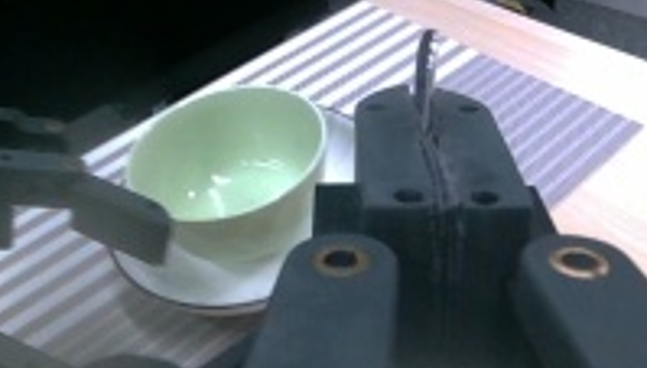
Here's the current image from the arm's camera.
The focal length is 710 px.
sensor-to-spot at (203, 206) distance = 468 millimeters.
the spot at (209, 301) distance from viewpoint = 415 millimeters.
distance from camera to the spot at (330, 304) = 65 millimeters.
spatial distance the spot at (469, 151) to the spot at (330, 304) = 34 millimeters.
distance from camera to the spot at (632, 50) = 1622 millimeters.
